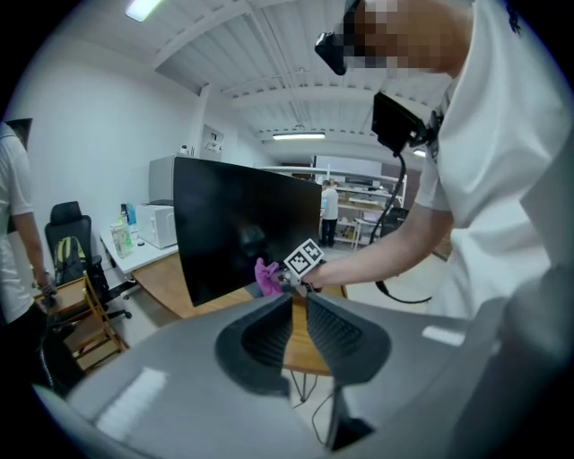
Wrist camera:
Find the distance between the monitor @ 241,224 and the camera. Measure in cm.
34.0 cm
Which one is farther, camera-wise: point 204,139 or the cloth @ 266,276?
point 204,139
nearer the camera? point 254,126 or point 271,256
point 271,256
How far from the monitor @ 241,224 is the cloth @ 266,276? Measure in cm.
18.2 cm
